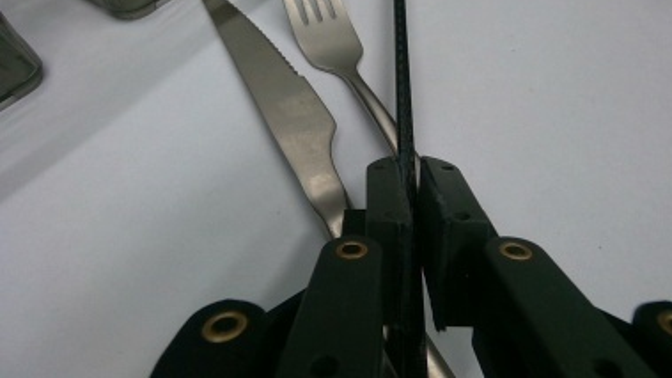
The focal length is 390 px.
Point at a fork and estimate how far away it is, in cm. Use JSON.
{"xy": [325, 23], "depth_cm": 15.6}
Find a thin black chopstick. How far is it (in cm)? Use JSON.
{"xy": [401, 57], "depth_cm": 14.4}
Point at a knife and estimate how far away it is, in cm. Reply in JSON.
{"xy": [284, 121], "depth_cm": 13.1}
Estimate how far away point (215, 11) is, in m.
0.157
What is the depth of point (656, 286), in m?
0.115
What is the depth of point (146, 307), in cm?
10.0
